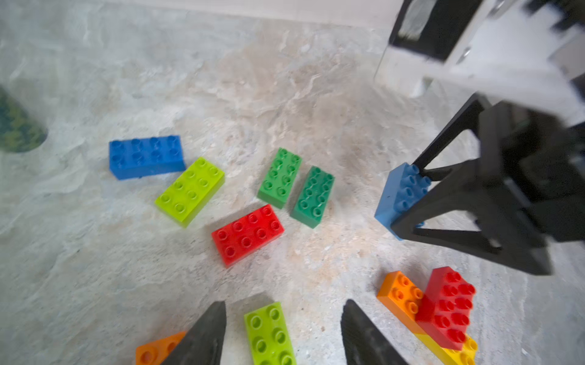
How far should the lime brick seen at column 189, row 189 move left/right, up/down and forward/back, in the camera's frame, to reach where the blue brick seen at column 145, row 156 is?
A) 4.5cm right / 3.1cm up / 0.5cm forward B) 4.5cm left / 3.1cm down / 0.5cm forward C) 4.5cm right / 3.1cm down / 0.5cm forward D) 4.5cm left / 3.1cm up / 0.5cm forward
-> D)
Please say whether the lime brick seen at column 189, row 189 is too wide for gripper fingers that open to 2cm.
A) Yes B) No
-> A)
